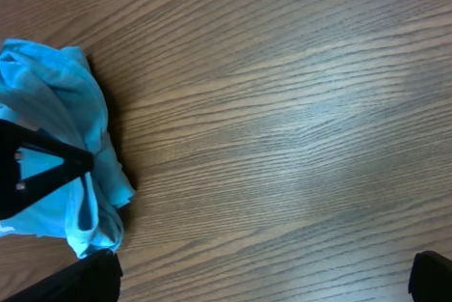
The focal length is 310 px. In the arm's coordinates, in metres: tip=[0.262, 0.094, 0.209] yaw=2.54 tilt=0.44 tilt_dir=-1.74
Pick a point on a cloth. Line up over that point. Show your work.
Cloth: at (46, 96)
Where the gripper would land: (309, 180)
Offset right in the picture: about -0.248 m
Offset up in the picture: about 0.082 m
Picture right, in the arm's axes = (cos(yaw), sin(yaw)) = (cos(2.54), sin(2.54)) = (-0.824, 0.566)
Picture up, in the arm's axes = (-sin(yaw), cos(yaw)) = (-0.566, -0.824)
Move = offset right * picture right + offset up * picture up = -0.248 * (-0.824, 0.566) + 0.082 * (-0.566, -0.824) = (0.158, -0.208) m
Target = tip + move = (0.262, 0.094) + (0.158, -0.208) = (0.420, -0.114) m
Length of the move = sqrt(0.158^2 + (-0.208)^2) = 0.261 m
Lined up before moving (within 0.02 m)? 0.261 >= 0.02, so no
